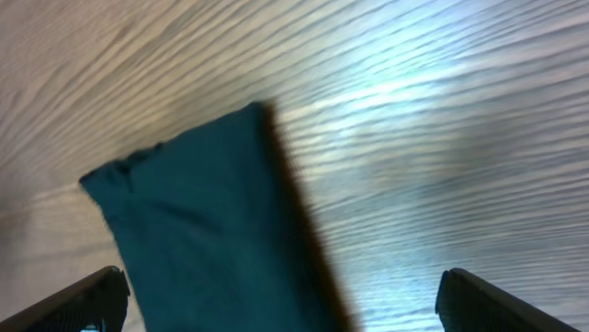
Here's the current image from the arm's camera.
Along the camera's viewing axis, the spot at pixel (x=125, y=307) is 92 mm out.
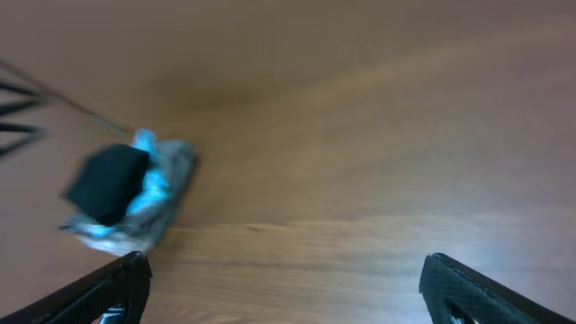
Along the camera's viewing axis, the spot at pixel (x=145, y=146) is 729 mm out.
